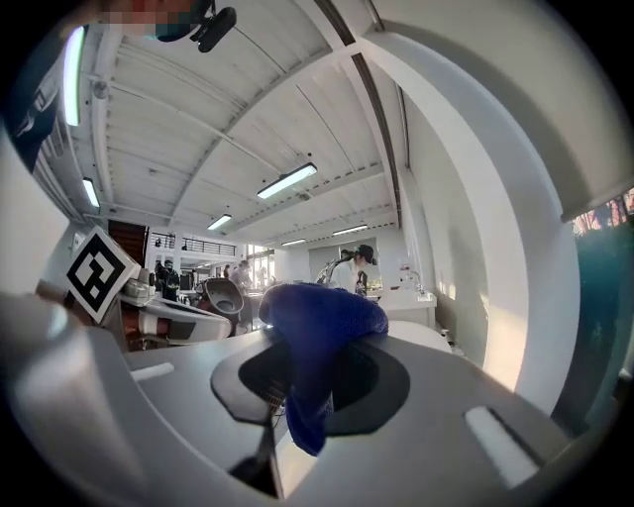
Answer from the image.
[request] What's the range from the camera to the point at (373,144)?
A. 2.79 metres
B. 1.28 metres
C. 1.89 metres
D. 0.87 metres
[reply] C
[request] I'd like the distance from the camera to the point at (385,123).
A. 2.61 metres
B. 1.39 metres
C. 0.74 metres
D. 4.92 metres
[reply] B
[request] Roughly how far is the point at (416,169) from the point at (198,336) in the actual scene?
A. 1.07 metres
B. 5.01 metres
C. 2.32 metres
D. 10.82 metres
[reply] C
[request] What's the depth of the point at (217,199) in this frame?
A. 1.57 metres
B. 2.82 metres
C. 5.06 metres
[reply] B
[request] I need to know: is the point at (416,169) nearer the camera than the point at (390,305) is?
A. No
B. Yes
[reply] A
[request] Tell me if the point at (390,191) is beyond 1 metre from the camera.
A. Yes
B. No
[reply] A
